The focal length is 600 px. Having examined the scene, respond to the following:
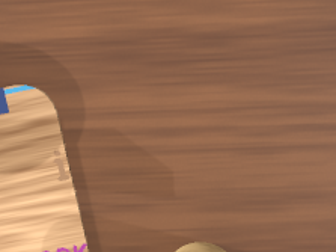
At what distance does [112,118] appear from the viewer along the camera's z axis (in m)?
0.20

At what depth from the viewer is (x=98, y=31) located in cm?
19.1

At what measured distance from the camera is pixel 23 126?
0.20 meters

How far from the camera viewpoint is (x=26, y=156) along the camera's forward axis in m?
0.20

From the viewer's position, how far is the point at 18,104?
0.19 meters

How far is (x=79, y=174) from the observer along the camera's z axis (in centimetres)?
20.0
